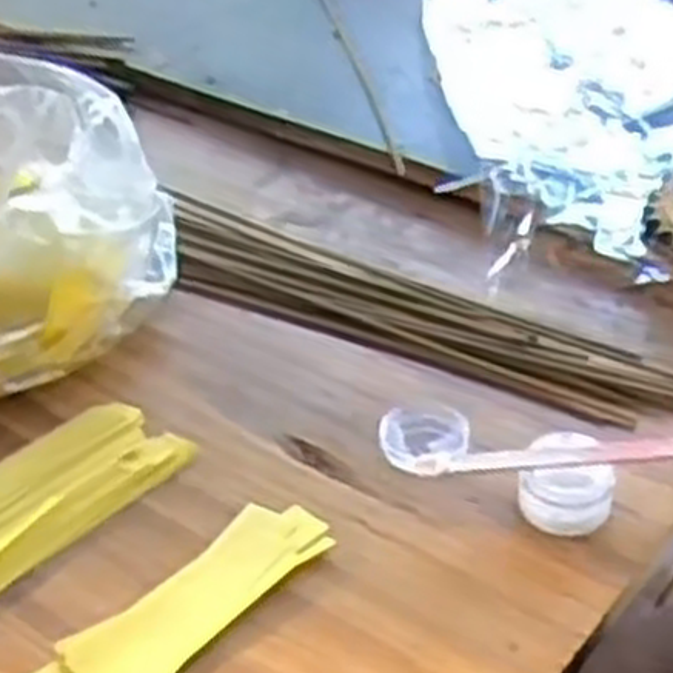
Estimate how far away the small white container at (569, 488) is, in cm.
49.2
